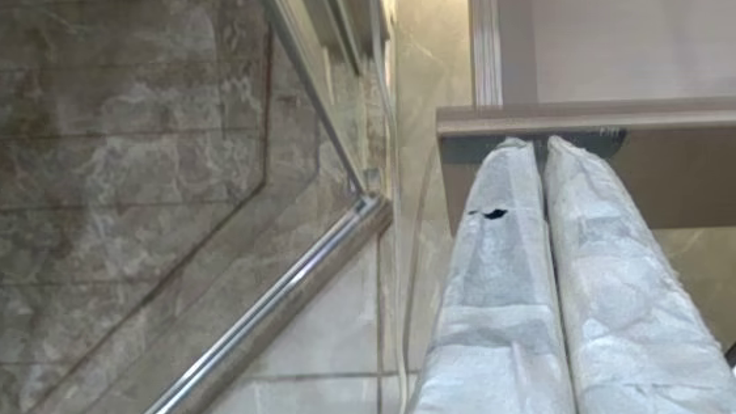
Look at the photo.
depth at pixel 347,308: 868 millimetres.
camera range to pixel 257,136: 909 millimetres.
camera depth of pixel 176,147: 912 millimetres.
